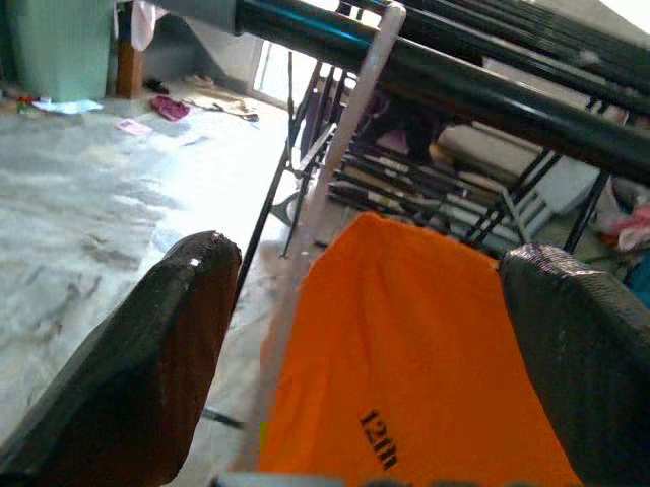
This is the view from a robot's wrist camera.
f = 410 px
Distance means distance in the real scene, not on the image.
spatial distance the spot at pixel 182,306 to the spot at pixel 628,335 - 6.9 cm.
measured depth of the spot at pixel 628,335 - 6.1 cm.
range delta the spot at pixel 196,18 minus the spot at pixel 218,338 - 8.3 cm.
